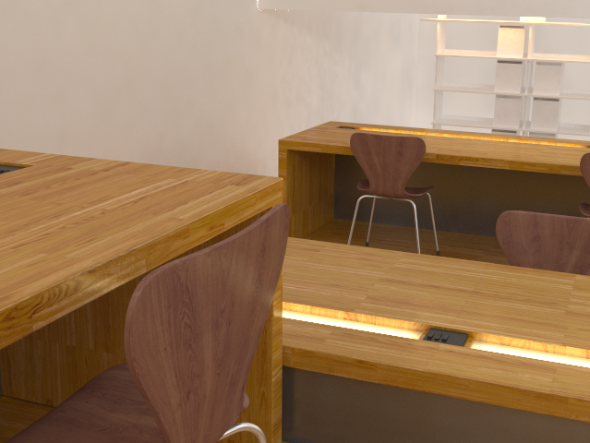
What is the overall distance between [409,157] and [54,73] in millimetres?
2184

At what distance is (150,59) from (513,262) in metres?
3.72

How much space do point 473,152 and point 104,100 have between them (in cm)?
246

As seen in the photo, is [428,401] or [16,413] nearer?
[428,401]

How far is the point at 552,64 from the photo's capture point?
24.8ft

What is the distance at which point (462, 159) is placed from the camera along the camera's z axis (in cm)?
396

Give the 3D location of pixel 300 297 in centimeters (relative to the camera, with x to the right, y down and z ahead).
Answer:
(2, 19, 208)

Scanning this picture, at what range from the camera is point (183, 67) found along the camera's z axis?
605 cm

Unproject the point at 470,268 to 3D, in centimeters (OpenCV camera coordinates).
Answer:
(50, 13, 231)

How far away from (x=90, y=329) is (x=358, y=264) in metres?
0.78

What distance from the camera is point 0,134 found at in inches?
176

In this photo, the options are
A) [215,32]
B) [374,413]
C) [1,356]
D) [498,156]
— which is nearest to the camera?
[374,413]

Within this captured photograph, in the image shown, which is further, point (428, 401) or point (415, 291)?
point (415, 291)

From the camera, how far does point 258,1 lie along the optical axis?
23.0 feet

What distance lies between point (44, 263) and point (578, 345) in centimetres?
119

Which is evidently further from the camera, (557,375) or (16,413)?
(16,413)

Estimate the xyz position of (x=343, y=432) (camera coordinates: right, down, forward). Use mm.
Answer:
(108, 459, 1808)

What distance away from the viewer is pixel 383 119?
1074cm

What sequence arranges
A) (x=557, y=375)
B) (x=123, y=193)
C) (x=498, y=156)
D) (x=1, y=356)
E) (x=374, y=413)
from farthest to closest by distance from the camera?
1. (x=498, y=156)
2. (x=1, y=356)
3. (x=374, y=413)
4. (x=557, y=375)
5. (x=123, y=193)

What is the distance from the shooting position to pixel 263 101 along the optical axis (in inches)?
289

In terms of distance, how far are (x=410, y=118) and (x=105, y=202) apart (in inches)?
425

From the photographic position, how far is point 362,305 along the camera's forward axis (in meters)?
2.03

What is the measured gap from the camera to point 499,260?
4.31 metres
